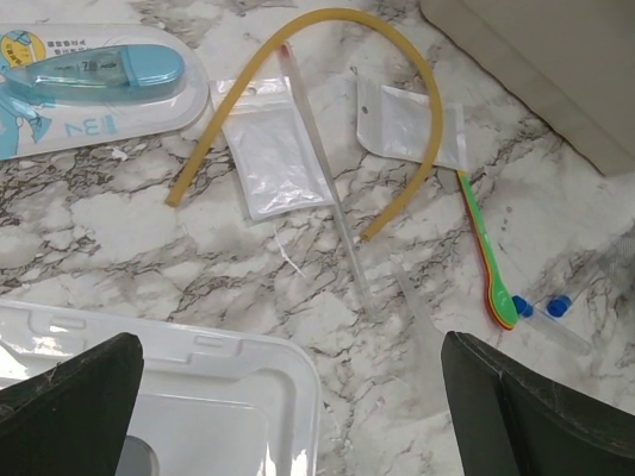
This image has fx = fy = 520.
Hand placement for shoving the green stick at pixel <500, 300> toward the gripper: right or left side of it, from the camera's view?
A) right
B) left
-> A
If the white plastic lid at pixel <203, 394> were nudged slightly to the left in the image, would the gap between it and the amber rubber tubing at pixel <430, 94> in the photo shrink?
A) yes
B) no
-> B
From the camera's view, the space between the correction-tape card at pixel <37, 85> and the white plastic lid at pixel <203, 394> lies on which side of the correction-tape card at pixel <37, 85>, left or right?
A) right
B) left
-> A
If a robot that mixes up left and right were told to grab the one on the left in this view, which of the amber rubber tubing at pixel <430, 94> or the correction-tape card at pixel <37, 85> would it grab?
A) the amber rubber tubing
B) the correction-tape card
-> A
